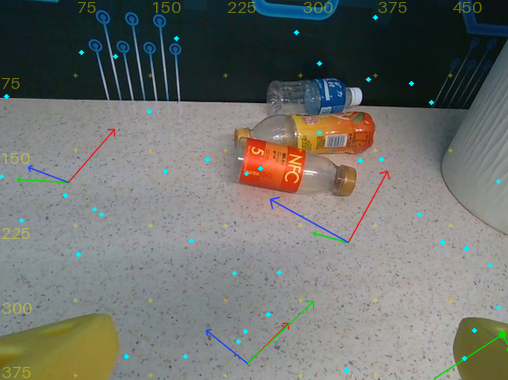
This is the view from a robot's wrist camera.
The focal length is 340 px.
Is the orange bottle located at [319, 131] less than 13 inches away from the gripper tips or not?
No.
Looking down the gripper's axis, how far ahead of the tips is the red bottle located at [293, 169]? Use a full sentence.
The approach-axis offset between the TCP and the red bottle located at [293, 169] is 12.9 inches.
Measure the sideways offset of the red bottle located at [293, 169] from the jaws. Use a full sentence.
The side-to-side move that centers the gripper on the red bottle located at [293, 169] is 0.4 inches to the right.
